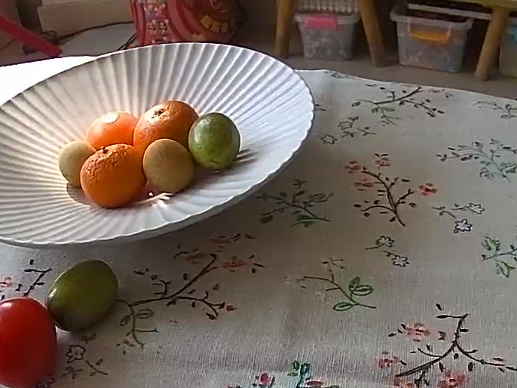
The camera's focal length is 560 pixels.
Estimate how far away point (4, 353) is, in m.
0.213
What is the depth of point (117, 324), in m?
0.244
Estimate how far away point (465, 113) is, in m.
0.353
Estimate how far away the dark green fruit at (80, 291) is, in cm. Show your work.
Real size ≈ 2.6 cm
Edges: (66, 270), (99, 320)
Size in pixels = √((99 - 66)² + (320 - 270)²) = 60 px
Distance = focal length · real size / size in pixels = 560 · 2.6 / 60 = 24.3 cm
